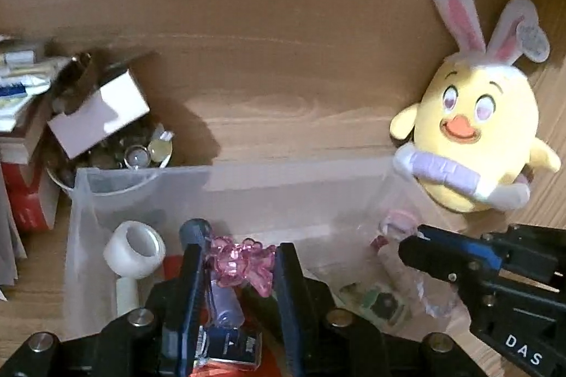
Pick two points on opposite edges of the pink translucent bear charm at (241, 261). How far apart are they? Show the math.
Real span ≈ 1.9 cm
Edge pixels: (239, 286), (244, 239)
Span in pixels = sqrt((244 - 239)^2 + (286 - 239)^2) = 47 px
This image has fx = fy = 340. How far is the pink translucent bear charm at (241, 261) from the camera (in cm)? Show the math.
Distance from the camera = focal length * real span / span in pixels = 340 * 1.9 / 47 = 13.7 cm
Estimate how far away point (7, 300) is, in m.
0.19
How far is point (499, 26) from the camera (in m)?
0.28
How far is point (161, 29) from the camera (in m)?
0.27
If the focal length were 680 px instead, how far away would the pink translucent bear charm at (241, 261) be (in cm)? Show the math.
Distance from the camera = focal length * real span / span in pixels = 680 * 1.9 / 47 = 27.5 cm
